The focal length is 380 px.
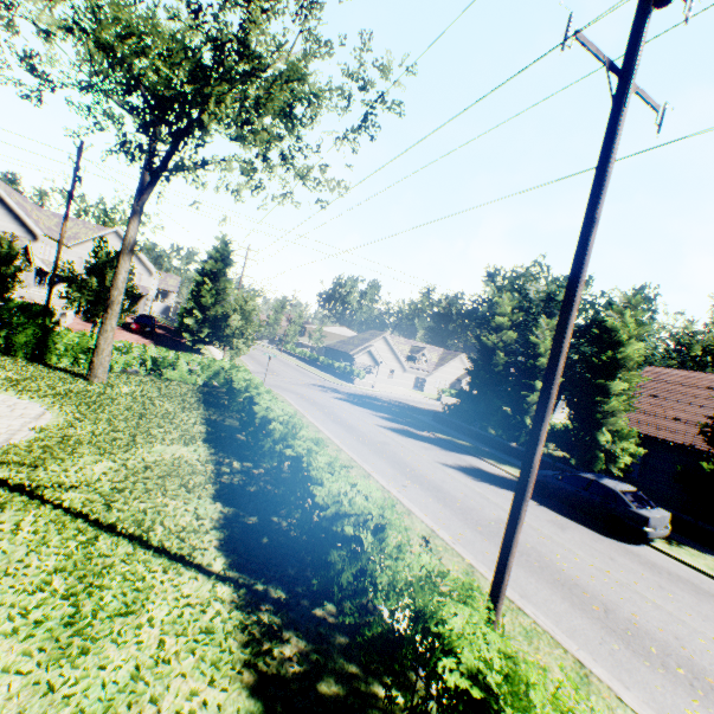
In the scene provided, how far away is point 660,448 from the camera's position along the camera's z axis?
1971 centimetres

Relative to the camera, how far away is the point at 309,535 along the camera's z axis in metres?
7.36

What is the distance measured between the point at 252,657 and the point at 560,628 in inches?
234

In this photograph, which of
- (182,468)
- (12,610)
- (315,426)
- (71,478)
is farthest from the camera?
(315,426)

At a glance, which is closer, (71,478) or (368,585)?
(368,585)

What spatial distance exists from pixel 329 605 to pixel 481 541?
5.57 meters

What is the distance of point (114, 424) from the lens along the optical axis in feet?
41.6

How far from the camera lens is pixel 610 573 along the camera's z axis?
10.2 meters

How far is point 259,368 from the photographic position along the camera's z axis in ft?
128

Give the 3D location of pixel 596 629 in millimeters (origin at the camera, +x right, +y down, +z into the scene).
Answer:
(4820, 5489, 7496)

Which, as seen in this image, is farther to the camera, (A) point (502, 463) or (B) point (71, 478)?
(A) point (502, 463)

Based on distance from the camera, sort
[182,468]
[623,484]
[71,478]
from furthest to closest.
[623,484], [182,468], [71,478]

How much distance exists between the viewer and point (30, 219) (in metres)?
39.2

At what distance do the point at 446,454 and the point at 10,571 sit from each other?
17651mm

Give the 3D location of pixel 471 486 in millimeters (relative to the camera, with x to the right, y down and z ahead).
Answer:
(4697, 5280, 15310)

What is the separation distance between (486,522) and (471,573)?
12.3 ft

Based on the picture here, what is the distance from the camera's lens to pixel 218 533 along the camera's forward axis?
25.7 feet

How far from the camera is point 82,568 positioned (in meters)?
5.97

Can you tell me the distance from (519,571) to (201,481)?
27.4 ft

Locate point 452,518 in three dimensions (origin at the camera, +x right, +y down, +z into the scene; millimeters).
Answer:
(2957, 4959, 11535)

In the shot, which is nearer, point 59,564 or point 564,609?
point 59,564

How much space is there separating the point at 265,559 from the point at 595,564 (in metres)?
9.29

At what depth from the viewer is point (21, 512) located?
697 cm
